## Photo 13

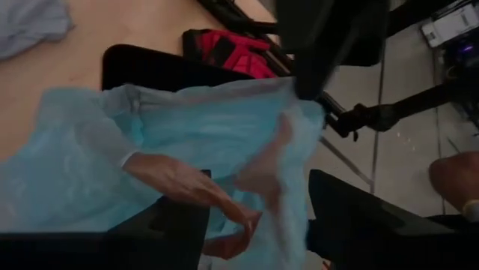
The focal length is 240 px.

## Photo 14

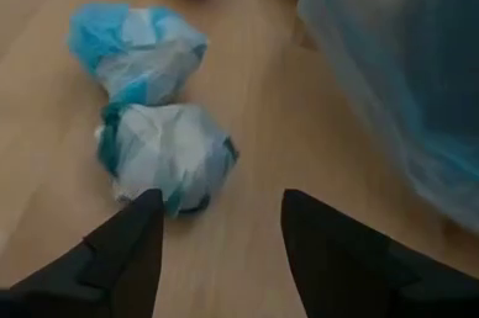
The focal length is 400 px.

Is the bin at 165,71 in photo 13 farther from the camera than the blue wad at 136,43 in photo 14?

yes

